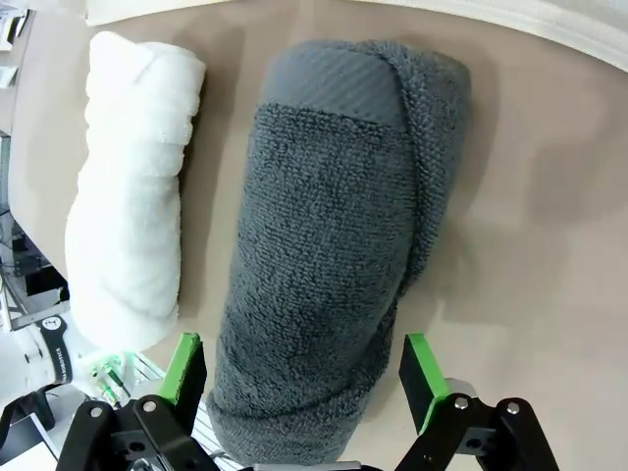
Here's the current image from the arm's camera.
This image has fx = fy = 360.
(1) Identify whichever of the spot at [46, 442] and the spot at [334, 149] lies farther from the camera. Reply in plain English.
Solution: The farther one is the spot at [46, 442].
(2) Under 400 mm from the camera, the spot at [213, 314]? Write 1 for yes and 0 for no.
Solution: 1
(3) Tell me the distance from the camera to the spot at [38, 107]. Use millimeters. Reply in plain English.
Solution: 379 mm.
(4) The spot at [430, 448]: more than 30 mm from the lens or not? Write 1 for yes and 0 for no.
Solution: 1
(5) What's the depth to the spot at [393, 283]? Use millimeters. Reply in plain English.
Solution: The camera is 135 mm from the spot at [393, 283].
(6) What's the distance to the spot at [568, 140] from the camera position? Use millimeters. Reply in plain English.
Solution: It's roughly 130 mm from the lens.
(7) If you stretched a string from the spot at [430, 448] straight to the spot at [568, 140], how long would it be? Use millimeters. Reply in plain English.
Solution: roughly 143 mm
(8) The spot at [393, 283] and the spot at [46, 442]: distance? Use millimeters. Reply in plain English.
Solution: Roughly 1065 mm.
